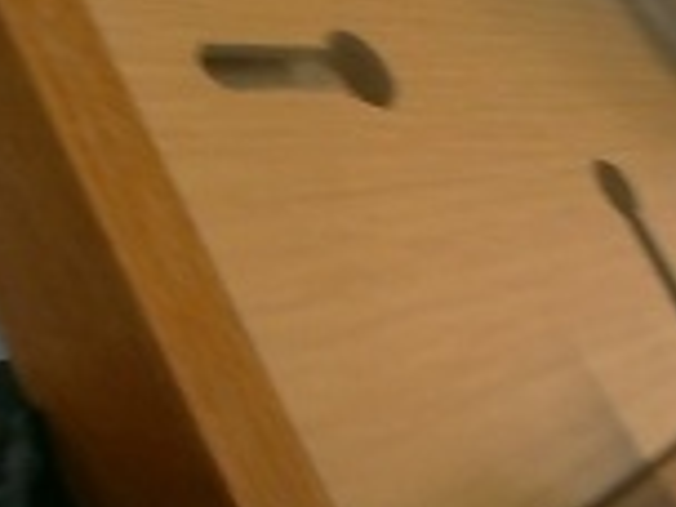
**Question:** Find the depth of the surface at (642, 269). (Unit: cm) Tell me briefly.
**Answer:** The distance from the camera to the surface at (642, 269) is 12.6 cm.

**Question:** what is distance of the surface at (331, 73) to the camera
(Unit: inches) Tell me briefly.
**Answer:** The camera sees the surface at (331, 73) at a depth of 3.9 in.

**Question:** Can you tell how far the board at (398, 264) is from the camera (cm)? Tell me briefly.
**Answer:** In camera coordinates, the board at (398, 264) has a depth of 8.8 cm.

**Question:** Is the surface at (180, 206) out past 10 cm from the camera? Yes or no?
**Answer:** No.

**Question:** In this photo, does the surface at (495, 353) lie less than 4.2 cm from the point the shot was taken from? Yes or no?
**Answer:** No.

